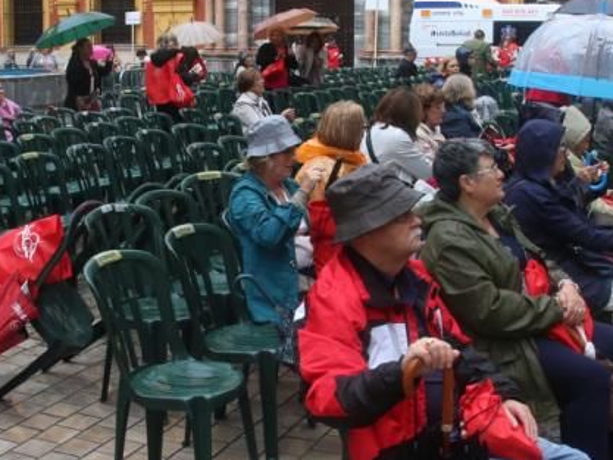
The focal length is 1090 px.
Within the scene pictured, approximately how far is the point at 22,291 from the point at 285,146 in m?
1.49

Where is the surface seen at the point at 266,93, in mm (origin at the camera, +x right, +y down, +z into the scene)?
(-513, -1763, 13939)

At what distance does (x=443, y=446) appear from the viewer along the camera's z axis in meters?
3.06

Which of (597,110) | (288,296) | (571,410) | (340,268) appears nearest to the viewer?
(340,268)

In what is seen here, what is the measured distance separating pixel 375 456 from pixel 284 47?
510 inches

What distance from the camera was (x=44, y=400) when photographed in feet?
19.1

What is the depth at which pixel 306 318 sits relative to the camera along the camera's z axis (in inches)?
136

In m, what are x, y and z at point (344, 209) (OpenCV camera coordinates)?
(0.12, -0.06, 3.34)

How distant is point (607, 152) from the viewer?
8.17 metres

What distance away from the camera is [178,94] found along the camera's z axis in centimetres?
1215

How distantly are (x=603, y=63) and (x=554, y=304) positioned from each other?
3.83m

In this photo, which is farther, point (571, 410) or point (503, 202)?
point (503, 202)

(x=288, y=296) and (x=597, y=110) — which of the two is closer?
(x=288, y=296)

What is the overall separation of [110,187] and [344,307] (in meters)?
5.70

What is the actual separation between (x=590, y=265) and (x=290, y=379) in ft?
5.66

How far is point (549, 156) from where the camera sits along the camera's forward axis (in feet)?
16.8

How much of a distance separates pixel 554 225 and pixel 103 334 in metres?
2.48

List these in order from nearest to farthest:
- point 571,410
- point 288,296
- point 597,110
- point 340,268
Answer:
point 340,268, point 571,410, point 288,296, point 597,110

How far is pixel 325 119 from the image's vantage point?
5.67 m

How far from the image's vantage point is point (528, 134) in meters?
5.16

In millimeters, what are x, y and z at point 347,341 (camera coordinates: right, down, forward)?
(124, 337, 3340)

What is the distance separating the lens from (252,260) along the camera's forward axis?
505cm

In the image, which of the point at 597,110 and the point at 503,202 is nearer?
the point at 503,202
